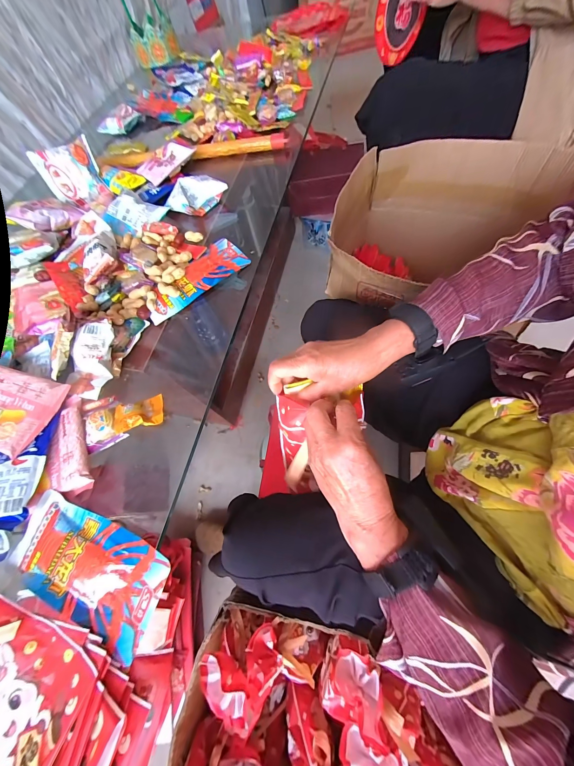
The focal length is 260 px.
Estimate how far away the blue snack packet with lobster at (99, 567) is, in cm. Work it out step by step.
Edge pixels: (17, 544), (152, 614)
Real span ~ 16.9 cm
Span in the image = sqrt((152 - 17)**2 + (614 - 544)**2) = 152 px
Distance from the camera = focal length * real span / span in the image = 260 * 16.9 / 152 = 28.9 cm
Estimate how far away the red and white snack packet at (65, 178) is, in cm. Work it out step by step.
Edge pixels: (66, 144), (99, 212)
Real span ~ 16.5 cm
Span in the image = sqrt((99 - 66)**2 + (212 - 144)**2) = 76 px
Distance from the camera = focal length * real span / span in the image = 260 * 16.5 / 76 = 56.4 cm
